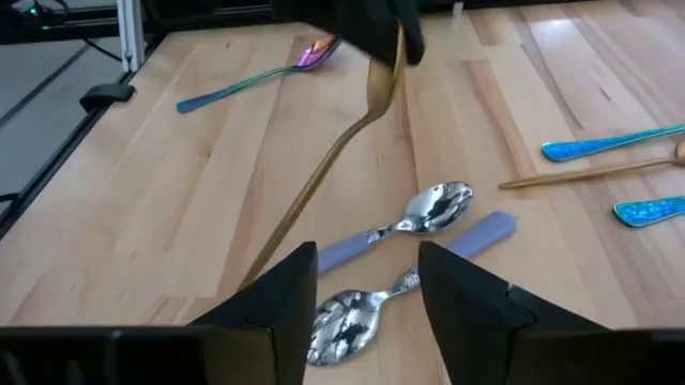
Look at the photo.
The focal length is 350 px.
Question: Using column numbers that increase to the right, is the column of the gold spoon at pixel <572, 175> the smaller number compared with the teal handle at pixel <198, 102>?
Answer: no

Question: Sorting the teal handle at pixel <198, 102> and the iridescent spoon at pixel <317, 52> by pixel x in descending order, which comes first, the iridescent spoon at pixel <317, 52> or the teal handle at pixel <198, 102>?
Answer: the iridescent spoon

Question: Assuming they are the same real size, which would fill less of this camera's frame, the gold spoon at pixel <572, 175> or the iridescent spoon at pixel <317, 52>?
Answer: the iridescent spoon

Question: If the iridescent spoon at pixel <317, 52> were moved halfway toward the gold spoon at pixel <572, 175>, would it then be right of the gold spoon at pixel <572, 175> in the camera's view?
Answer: no

